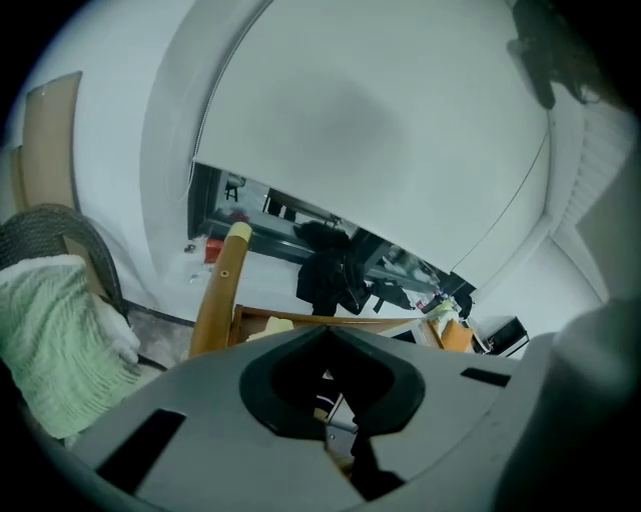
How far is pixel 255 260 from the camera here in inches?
26.64

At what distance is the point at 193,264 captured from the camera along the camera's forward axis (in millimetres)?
488

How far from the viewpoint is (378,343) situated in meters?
0.07

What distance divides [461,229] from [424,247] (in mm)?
303

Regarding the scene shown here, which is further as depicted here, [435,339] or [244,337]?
[435,339]

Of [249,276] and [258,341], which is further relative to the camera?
[249,276]

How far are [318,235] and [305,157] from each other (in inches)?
21.29

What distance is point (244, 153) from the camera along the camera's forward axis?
371 mm

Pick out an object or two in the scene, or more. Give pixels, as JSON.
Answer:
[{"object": "green towel", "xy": [50, 351]}, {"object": "woven basket", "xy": [45, 223]}]

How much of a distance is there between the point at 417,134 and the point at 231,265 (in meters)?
0.65

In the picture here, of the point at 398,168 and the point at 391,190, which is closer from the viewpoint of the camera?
the point at 398,168

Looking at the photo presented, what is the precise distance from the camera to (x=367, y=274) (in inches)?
39.85

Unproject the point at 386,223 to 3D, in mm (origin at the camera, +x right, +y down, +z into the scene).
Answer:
(270, -134, 623)

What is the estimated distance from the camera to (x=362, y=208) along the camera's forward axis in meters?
0.56

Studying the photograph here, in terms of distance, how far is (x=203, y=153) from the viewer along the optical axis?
1.105ft

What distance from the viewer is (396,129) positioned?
1.260ft

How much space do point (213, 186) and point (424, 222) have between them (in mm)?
1024

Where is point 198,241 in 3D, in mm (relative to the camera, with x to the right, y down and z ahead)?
(-549, -57, 556)
